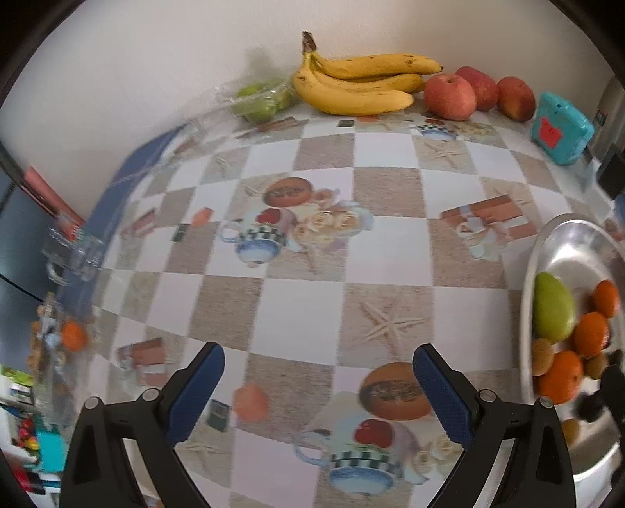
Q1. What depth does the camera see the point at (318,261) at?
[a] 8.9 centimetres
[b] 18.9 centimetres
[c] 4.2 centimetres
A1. b

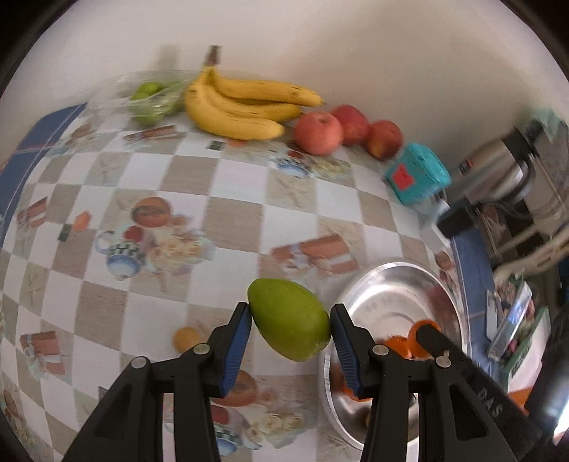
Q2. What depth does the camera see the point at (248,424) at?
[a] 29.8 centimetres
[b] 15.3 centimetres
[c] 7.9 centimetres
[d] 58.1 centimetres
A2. b

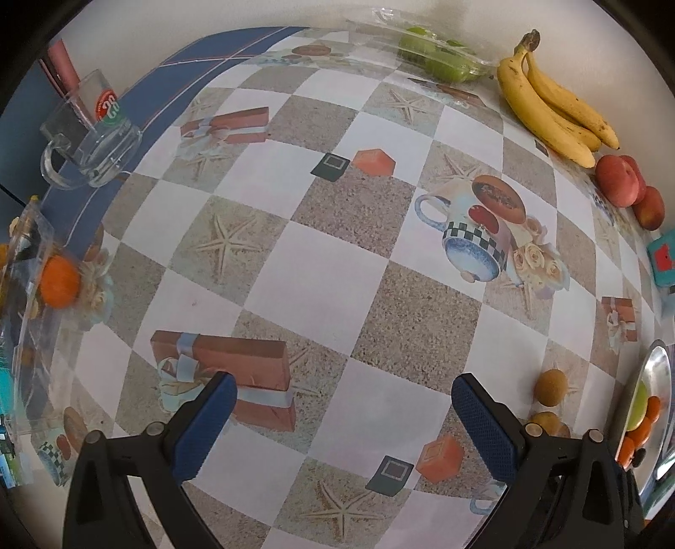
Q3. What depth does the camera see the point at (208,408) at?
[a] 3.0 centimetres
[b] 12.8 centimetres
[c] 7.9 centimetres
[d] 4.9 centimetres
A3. c

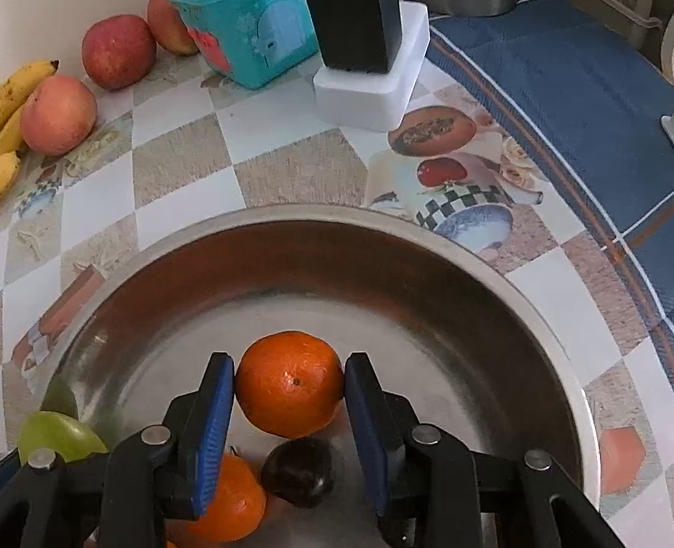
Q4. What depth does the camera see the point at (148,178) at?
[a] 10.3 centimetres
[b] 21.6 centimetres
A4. b

